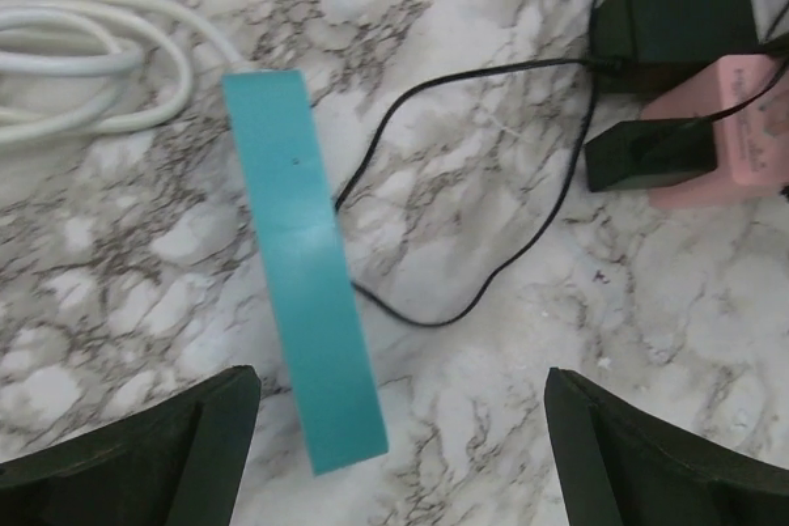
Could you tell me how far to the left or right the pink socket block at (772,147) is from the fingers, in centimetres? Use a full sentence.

The side-to-side move that centers the gripper on the pink socket block at (772,147) is 17.0 centimetres to the right.

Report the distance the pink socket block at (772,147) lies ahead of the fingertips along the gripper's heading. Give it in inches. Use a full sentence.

Counting only the direction the gripper points, the pink socket block at (772,147) is ahead of the jaw tips by 5.2 inches.

